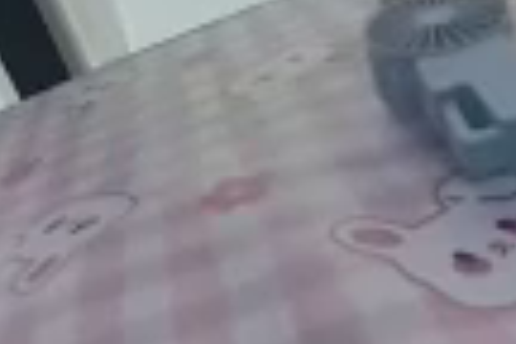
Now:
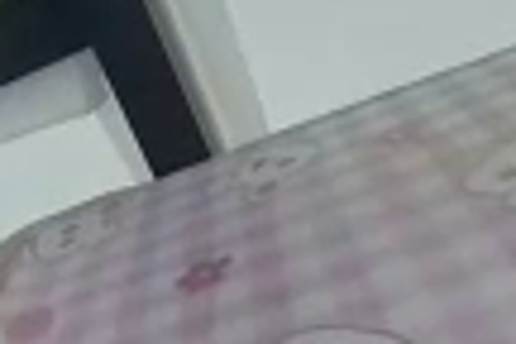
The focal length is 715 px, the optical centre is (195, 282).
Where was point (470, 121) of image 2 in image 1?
[254, 43]
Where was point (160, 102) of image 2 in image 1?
[29, 45]
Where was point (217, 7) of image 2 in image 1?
out of view
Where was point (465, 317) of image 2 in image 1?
[180, 179]
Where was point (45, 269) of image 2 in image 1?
out of view
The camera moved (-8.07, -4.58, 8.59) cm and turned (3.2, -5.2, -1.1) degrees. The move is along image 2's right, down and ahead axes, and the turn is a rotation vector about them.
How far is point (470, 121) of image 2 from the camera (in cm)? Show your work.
Match in image 1: (254, 43)
Lens distortion: too large to triangulate
Depth ≈ 43.9 cm
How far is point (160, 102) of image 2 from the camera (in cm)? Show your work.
Match in image 1: (29, 45)
Lens distortion: too large to triangulate
Depth ≈ 81.3 cm
